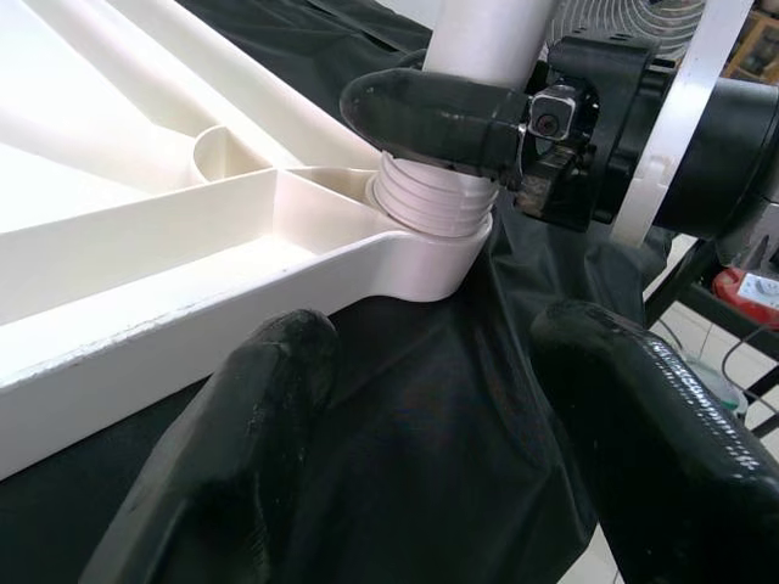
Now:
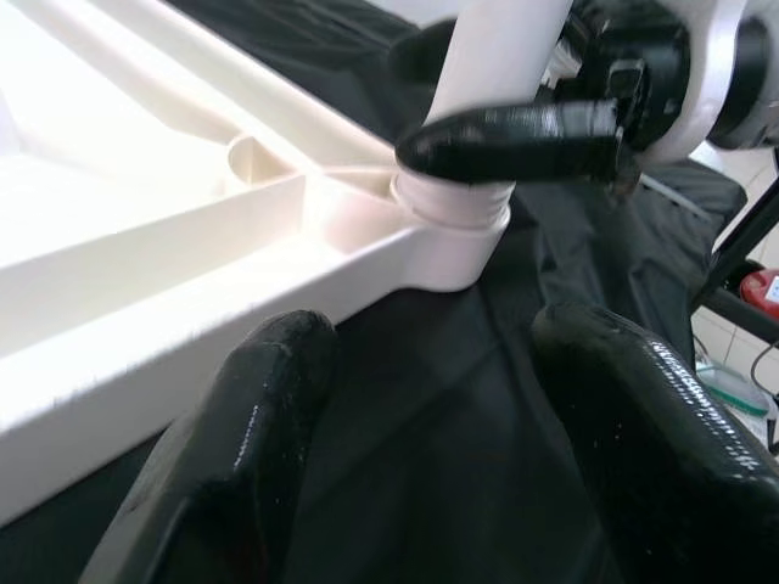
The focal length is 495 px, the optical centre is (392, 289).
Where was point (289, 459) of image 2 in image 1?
on the gripper
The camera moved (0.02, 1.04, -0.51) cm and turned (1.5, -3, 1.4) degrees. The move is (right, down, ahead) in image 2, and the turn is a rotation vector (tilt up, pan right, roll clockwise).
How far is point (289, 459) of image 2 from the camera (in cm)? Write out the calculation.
Same point in image 1: it moves with the camera, so can't triangulate
Estimated depth: about 7.0 cm
